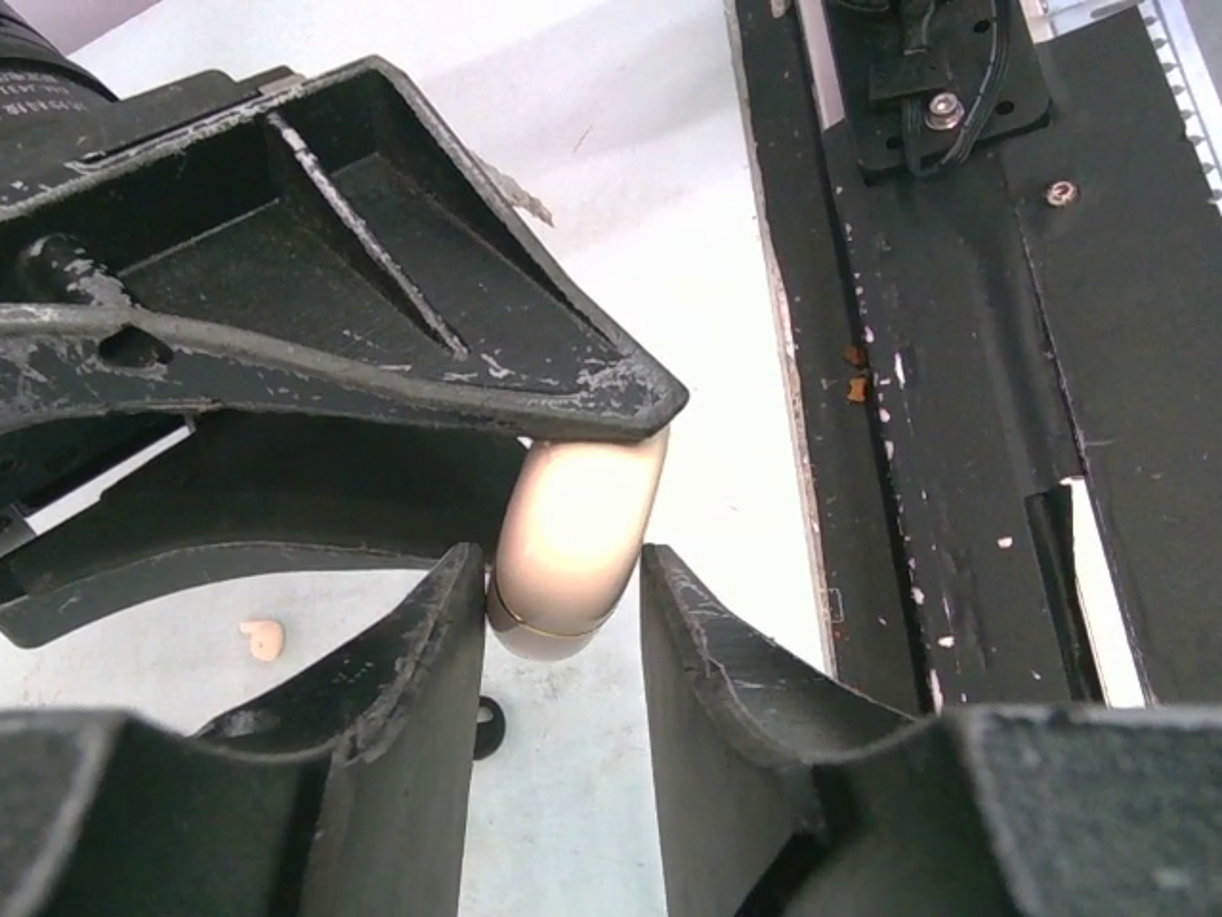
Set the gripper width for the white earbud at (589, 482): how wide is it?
0.8 inches
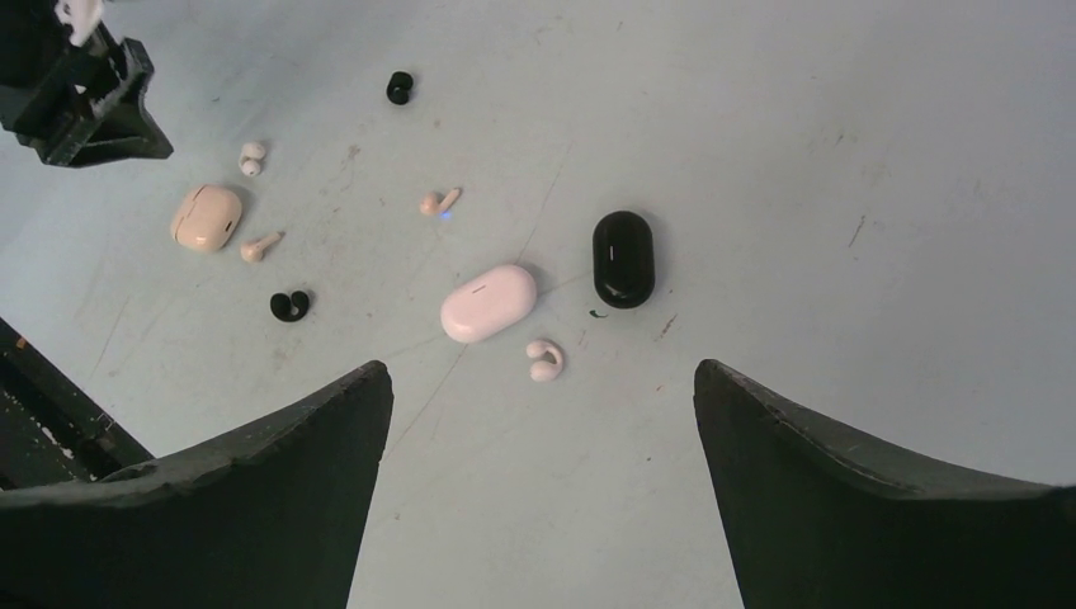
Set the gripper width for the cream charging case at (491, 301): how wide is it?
1.5 inches
